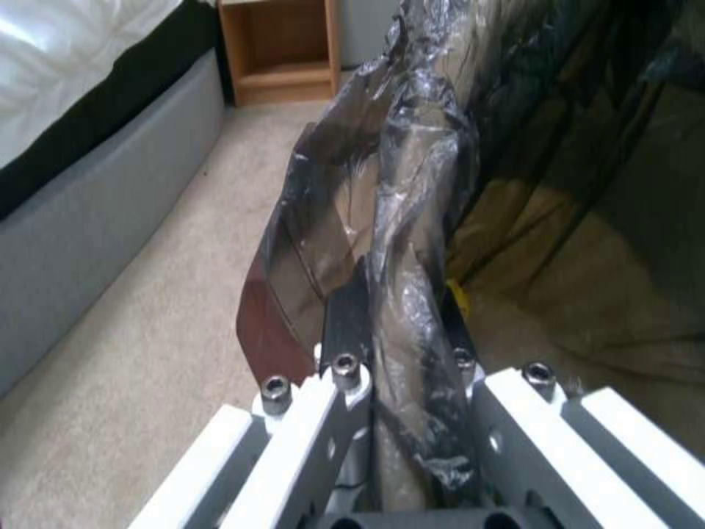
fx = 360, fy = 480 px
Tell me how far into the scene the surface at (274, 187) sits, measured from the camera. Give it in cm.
95.9
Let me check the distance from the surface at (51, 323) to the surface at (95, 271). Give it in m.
0.106
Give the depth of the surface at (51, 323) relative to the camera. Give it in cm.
61.2
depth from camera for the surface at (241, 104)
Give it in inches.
54.6
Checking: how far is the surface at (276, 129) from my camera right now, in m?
1.211
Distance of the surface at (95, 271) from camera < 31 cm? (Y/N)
N
